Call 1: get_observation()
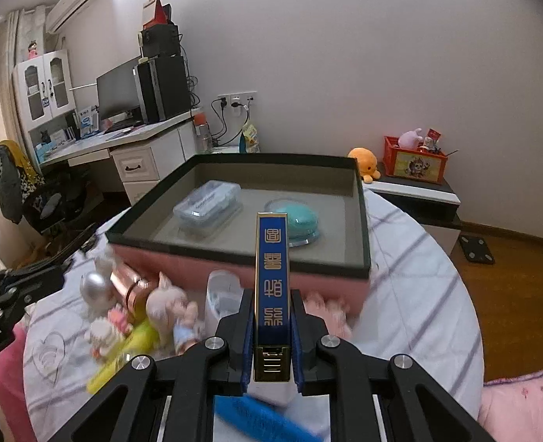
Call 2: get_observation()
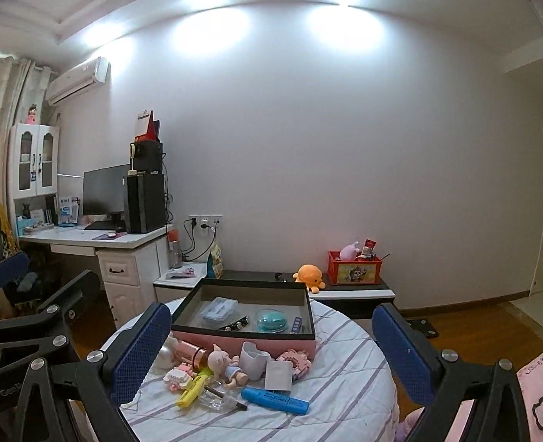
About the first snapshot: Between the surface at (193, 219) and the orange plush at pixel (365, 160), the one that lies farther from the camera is the orange plush at pixel (365, 160).
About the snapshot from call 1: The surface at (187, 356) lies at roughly 6.4 centimeters from the camera.
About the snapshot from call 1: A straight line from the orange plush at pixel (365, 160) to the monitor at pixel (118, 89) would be 160.2 centimeters long.
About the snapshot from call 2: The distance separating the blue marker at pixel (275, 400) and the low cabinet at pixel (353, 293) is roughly 114.6 centimeters.
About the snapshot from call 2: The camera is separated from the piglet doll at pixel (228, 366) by 32.8 centimeters.
